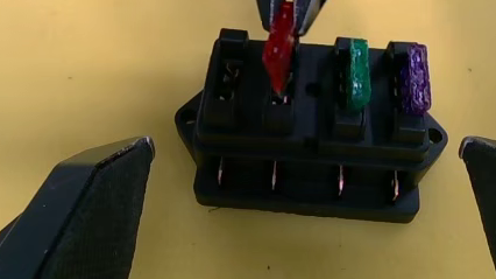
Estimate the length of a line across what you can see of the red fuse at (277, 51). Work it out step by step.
Physical size ≈ 2.2 cm
Edge pixels: (273, 90), (284, 1)
Size in pixels = sqrt((284 - 273)^2 + (90 - 1)^2) = 90 px
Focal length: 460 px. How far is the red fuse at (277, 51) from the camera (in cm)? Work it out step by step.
Distance from the camera = focal length * physical size / size in pixels = 460 * 2.2 / 90 = 11.2 cm
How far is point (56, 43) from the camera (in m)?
0.17
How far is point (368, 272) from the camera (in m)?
0.12
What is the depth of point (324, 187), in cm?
12.4
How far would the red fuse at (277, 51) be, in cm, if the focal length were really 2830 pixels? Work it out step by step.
Distance from the camera = focal length * physical size / size in pixels = 2830 * 2.2 / 90 = 69.2 cm
